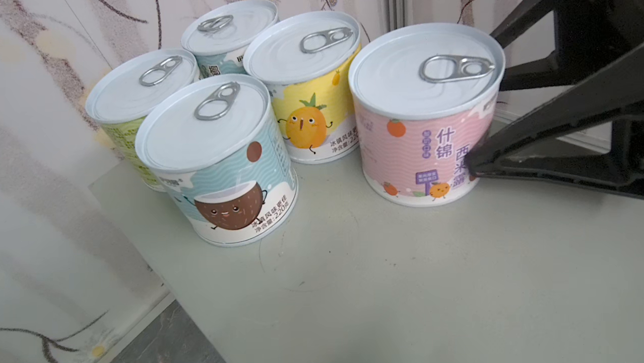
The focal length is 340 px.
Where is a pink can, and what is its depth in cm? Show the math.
Pixel: (427, 76)
Endpoints: (353, 95), (488, 128)
Apparent size = sqrt((488 - 353)**2 + (128 - 95)**2) = 139 px
True size ~ 6.6 cm
Distance from the camera = focal length * true size / apparent size = 340 * 6.6 / 139 = 16.1 cm
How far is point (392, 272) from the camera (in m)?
0.173
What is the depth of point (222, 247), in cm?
20.6
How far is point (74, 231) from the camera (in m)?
0.496
